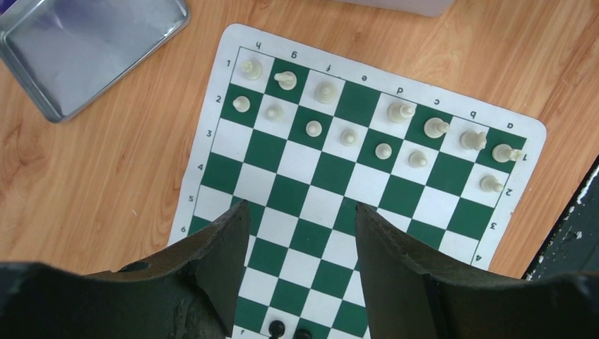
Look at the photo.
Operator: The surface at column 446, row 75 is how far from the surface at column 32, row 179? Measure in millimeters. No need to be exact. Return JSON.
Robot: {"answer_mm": 463}
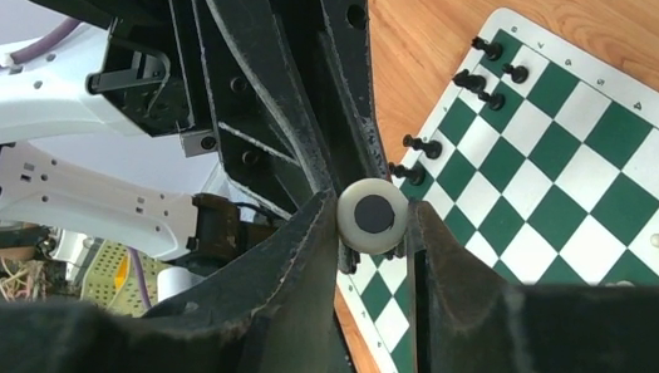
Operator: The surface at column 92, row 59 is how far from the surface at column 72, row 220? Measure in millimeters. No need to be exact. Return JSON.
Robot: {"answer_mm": 230}
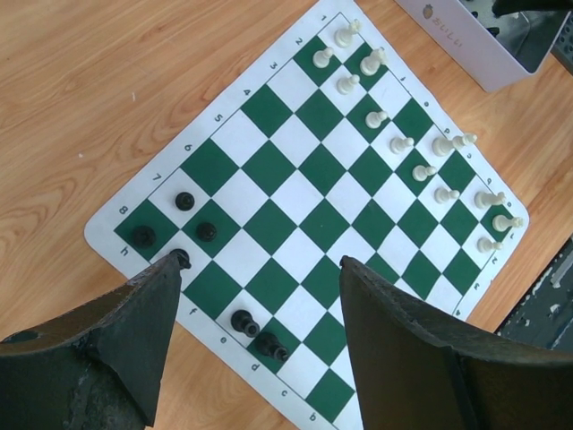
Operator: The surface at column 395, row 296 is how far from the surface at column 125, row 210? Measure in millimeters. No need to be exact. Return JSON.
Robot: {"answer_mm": 255}
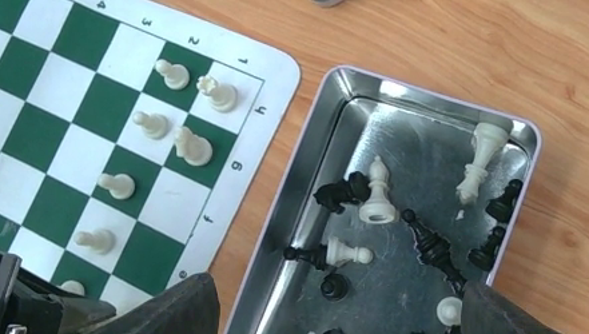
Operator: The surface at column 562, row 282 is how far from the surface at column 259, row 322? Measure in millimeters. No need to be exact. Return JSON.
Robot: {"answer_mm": 170}
